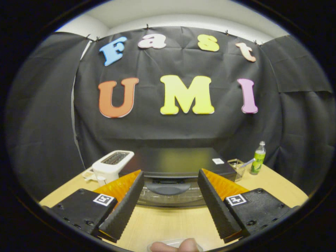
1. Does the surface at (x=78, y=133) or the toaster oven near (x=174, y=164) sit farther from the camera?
The surface at (x=78, y=133)
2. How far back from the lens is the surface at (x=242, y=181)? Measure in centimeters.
Approximately 38.4 cm
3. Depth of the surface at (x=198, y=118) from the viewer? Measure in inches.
Approximately 26.9 in
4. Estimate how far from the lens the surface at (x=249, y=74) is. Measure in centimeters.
Approximately 64.1 cm
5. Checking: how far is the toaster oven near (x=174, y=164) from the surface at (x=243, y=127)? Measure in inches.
Approximately 24.7 in
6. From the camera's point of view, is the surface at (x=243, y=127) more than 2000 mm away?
Nope
